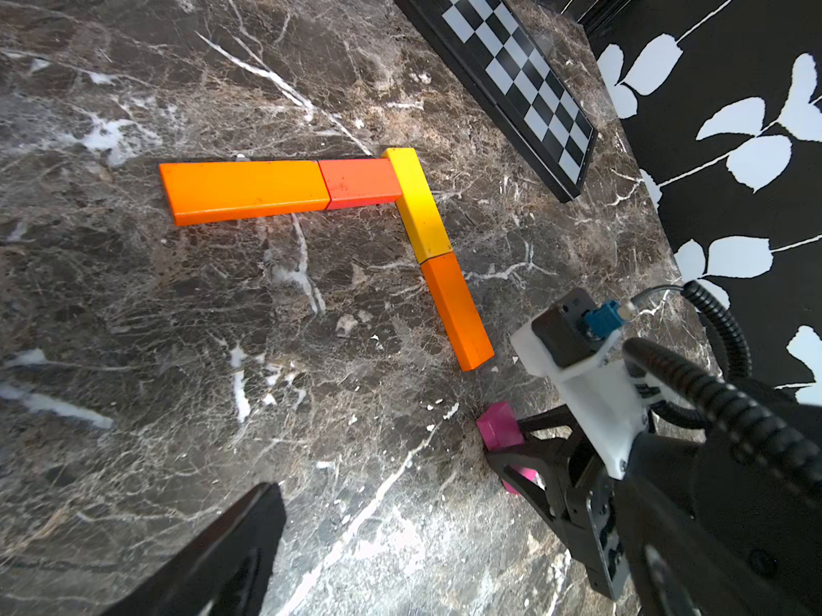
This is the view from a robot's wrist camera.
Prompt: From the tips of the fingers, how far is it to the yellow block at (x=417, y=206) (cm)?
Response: Measured at the fingertips, my distance to the yellow block at (x=417, y=206) is 22.6 cm.

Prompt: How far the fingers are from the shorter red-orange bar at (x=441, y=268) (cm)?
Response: Straight-line range from the fingertips to the shorter red-orange bar at (x=441, y=268): 20.2 cm.

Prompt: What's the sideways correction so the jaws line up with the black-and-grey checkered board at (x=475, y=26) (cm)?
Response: Measured sideways from the fingers, the position of the black-and-grey checkered board is 3.4 cm right.

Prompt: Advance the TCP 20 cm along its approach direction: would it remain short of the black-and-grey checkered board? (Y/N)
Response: Y

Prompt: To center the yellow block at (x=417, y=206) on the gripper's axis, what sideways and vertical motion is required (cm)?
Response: Aligning the claw with the yellow block at (x=417, y=206) in gripper coordinates takes 2.2 cm left and 2.3 cm up.

